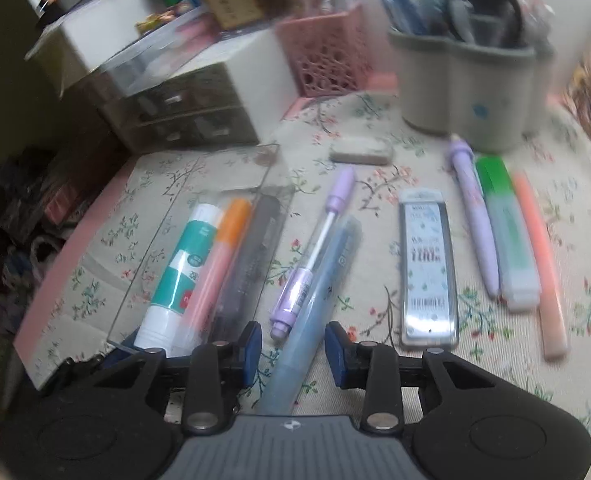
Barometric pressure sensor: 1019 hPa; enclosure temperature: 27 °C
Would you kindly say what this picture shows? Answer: It shows a robot gripper above a floral-covered desk with assorted pens, markers and other stationery.
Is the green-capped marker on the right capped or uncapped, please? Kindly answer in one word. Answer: Capped
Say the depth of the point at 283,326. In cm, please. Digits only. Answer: 16.4
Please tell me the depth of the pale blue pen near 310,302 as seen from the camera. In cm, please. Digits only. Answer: 16.0
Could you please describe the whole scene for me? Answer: A black two-fingered gripper is positioned over a desk covered with a floral-patterned cloth, with a translucent blue pen-like item between its fingers. Around it lie pens, markers, a glue stick and a flat rectangular case, some of them in a clear tray. Towards the back are a small drawer unit, a pink basket and a grey holder full of stationery.
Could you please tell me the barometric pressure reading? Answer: The barometric pressure reading is 1019 hPa.
